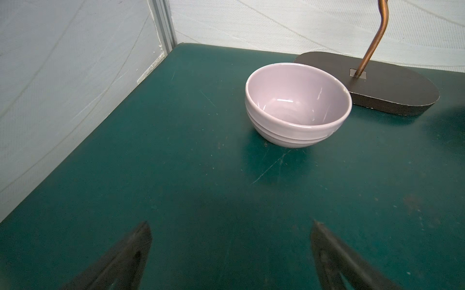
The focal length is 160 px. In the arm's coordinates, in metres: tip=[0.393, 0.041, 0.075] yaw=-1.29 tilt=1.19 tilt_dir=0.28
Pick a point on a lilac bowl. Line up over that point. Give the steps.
Lilac bowl: at (298, 105)
Where the gripper would land: (232, 253)
Offset right in the image ~ 0.096 m
Offset up in the image ~ 0.162 m
Image right, in the arm's axes = (cos(yaw), sin(yaw)) = (cos(-1.29), sin(-1.29)) = (0.277, -0.961)
Image up, in the arm's axes = (-sin(yaw), cos(yaw)) = (0.961, 0.277)
Move = offset right * image right + offset up * image up = 0.096 * (0.277, -0.961) + 0.162 * (0.961, 0.277) = (0.182, -0.047) m
Goal = tip + move = (0.393, 0.041) + (0.182, -0.047) = (0.575, -0.006) m
Distance to move = sqrt(0.182**2 + (-0.047)**2) = 0.188 m
Lined up to begin with (within 0.02 m)? 0.188 >= 0.02, so no
